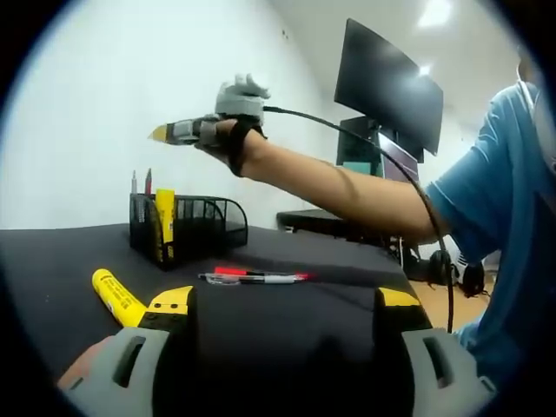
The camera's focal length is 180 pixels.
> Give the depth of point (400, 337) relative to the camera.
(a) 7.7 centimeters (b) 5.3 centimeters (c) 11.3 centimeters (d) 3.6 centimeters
(b)
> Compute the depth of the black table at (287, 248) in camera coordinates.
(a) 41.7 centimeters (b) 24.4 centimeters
(a)
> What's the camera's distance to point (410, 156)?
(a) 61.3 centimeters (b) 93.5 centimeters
(a)
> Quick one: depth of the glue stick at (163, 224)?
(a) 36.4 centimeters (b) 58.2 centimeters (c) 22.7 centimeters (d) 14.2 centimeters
(c)
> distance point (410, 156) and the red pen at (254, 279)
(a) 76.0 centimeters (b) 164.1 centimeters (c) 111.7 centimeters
(a)
